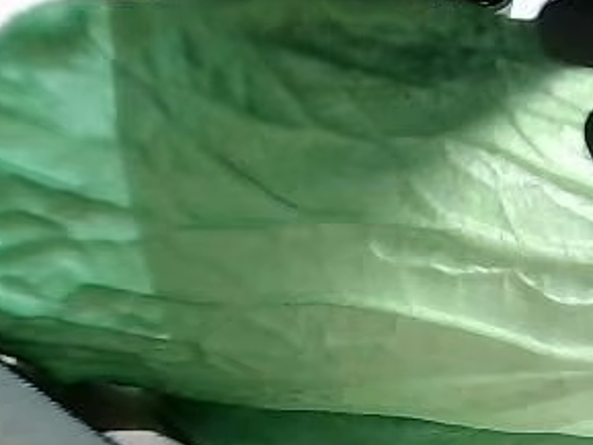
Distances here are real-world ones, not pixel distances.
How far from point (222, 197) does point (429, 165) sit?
3.2cm

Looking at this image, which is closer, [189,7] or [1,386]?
[189,7]

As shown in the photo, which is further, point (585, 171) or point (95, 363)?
point (95, 363)

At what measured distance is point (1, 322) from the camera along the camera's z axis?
117 millimetres

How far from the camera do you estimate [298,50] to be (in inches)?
3.94

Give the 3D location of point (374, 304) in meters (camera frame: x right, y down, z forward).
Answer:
(0.012, 0.013, 0.098)

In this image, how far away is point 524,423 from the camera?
101 mm

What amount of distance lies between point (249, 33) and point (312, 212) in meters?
0.028

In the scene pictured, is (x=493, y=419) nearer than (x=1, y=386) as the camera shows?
Yes

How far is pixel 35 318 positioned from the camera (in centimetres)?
11.2

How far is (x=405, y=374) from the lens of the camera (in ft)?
0.328

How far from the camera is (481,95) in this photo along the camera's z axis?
0.307 feet

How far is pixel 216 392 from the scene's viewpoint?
114mm

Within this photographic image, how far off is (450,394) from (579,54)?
0.201 feet

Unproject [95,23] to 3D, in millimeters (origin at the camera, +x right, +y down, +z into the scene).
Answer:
(-28, -29, 106)

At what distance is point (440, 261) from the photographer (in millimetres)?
95

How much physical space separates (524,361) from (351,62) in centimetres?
5.2
